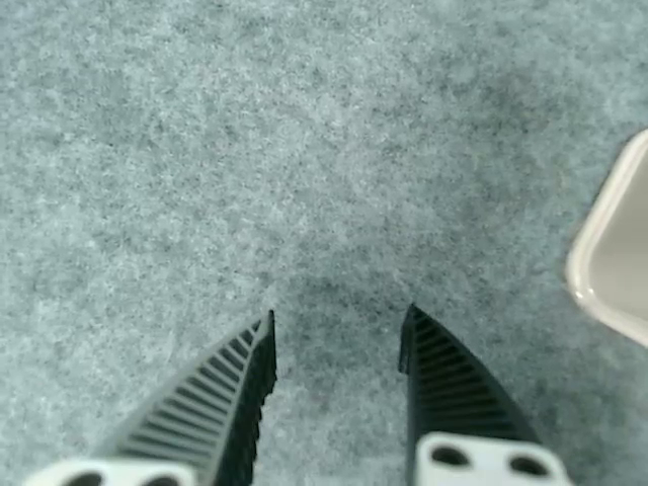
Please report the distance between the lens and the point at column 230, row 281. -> 12.4 centimetres, roughly.
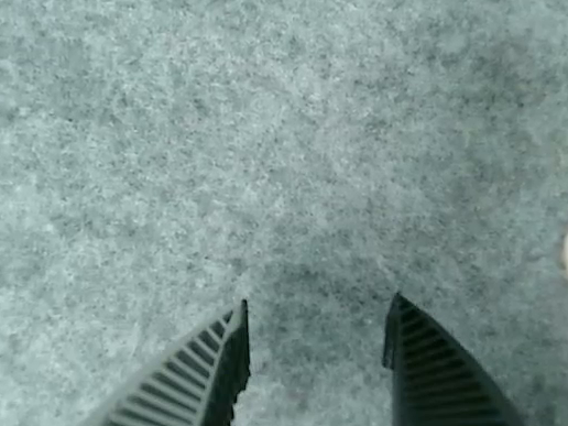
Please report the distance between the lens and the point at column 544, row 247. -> 12.9 centimetres, roughly.
